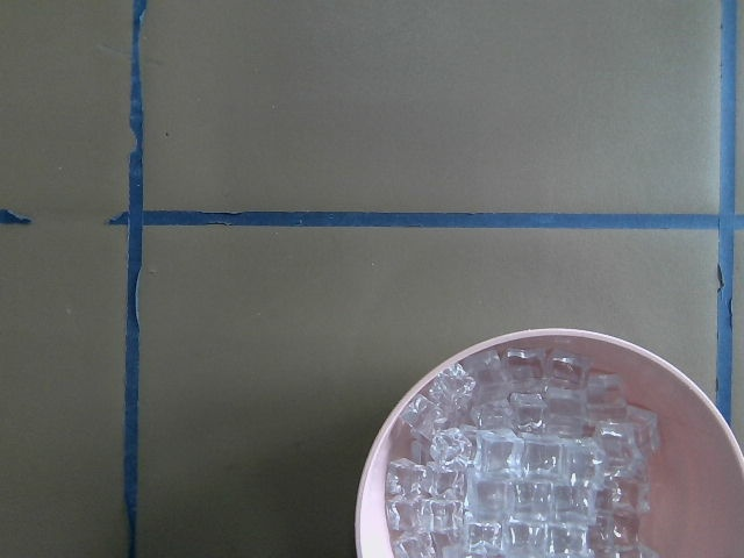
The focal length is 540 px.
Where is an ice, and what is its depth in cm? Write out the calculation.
Location: (424, 415)
Edge pixels: (412, 429), (437, 405)
Size in the image = √((437 − 412)² + (429 − 405)²) = 35 px
True size ≈ 2.1 cm
Distance = focal length × true size ÷ size in the image = 540 × 2.1 ÷ 35 = 32.4 cm
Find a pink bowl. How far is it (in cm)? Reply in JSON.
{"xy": [695, 517], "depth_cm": 30.1}
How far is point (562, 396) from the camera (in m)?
0.315
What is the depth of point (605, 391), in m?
0.311
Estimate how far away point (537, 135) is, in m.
0.365
